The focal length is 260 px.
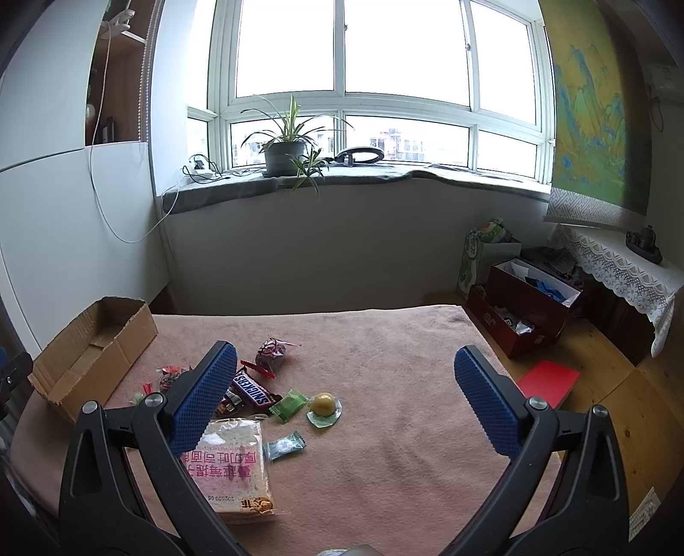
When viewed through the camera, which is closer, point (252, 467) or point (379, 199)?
point (252, 467)

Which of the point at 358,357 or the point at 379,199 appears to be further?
the point at 379,199

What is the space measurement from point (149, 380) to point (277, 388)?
202mm

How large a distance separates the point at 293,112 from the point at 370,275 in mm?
610

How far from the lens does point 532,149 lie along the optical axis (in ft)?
4.936

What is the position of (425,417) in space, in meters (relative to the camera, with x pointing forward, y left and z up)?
(0.262, -0.095, -0.171)

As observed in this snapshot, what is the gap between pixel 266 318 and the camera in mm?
446

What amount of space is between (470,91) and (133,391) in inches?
82.05

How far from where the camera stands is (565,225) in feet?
2.848

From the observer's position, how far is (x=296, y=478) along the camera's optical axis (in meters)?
0.196

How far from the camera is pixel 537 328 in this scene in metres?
0.615

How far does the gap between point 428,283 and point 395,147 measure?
3.100 feet

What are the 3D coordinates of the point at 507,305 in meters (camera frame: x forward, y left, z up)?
(0.729, -0.529, -0.113)

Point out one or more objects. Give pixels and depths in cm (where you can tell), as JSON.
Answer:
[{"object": "red book", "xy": [547, 383], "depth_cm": 50.7}, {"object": "potted plant", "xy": [285, 156]}, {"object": "wrapped bread slice", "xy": [231, 466], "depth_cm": 17.1}, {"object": "open cardboard box", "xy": [92, 347]}, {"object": "table", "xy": [385, 428], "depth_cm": 25.3}]

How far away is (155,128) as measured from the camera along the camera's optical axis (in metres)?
0.648

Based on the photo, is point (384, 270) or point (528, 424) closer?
point (528, 424)

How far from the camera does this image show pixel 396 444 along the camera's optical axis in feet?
0.763

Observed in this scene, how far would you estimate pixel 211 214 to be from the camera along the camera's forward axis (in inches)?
30.41
